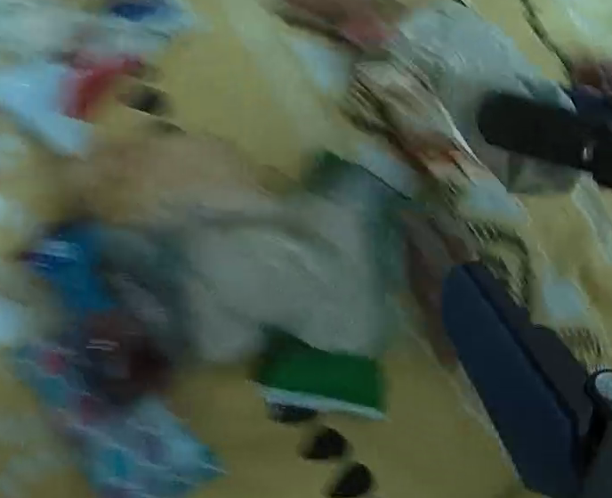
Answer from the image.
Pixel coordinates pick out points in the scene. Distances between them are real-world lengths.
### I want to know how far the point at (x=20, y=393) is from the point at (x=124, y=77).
143 mm.

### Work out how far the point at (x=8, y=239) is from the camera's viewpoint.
180 mm.

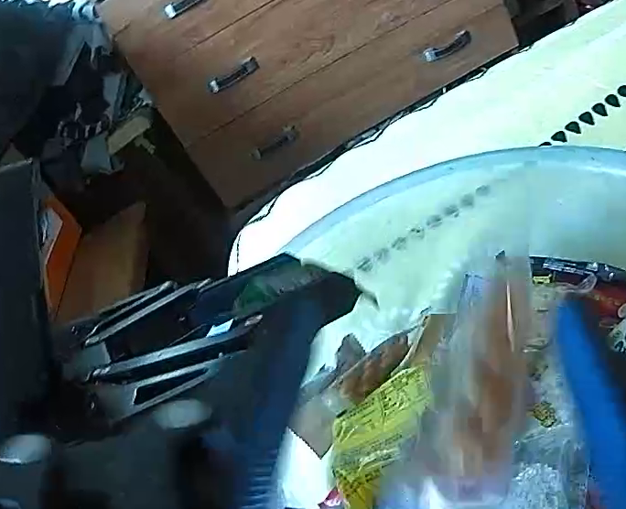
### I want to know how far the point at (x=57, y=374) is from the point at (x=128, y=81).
1044 mm.

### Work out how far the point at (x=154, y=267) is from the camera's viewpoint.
1111 mm.

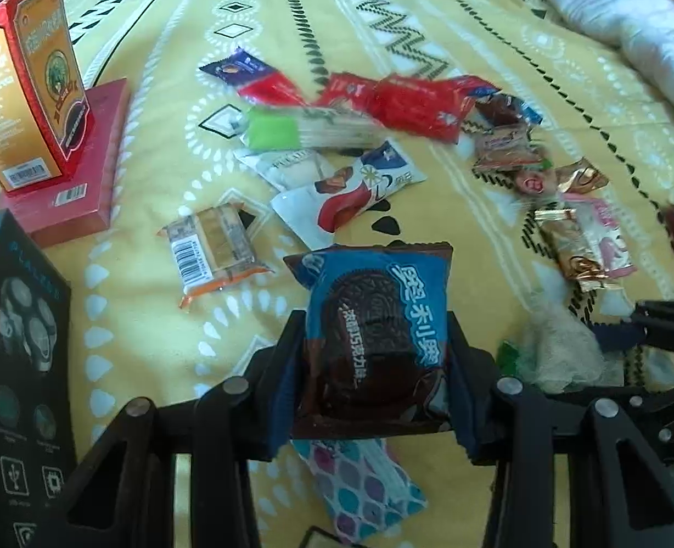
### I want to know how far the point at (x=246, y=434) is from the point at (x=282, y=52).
359 mm.

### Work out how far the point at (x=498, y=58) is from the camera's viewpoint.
358 mm.

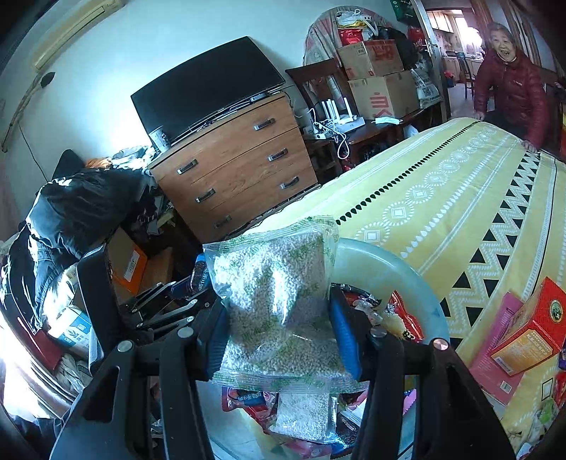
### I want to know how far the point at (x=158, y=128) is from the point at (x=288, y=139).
674 mm.

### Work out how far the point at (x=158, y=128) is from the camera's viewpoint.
857 mm.

